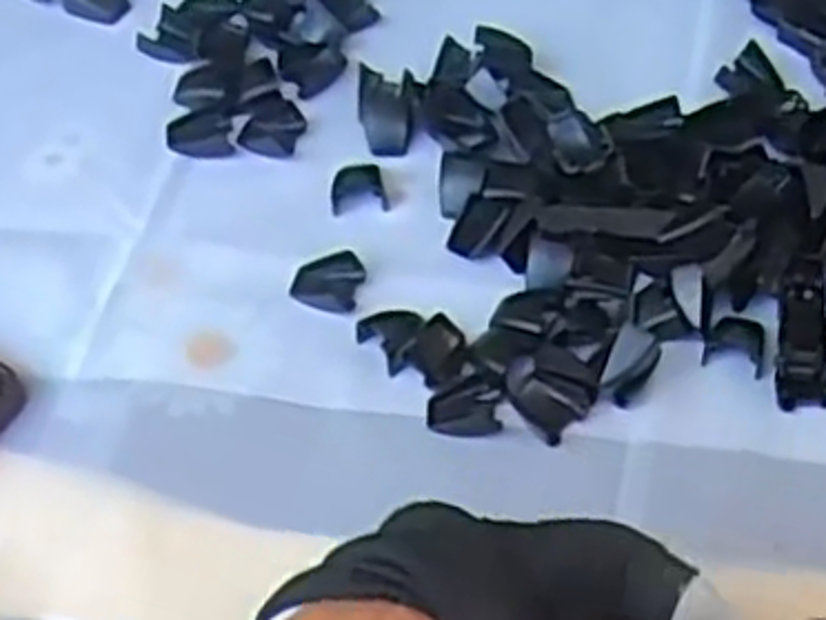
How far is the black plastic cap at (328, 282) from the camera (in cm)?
44.7
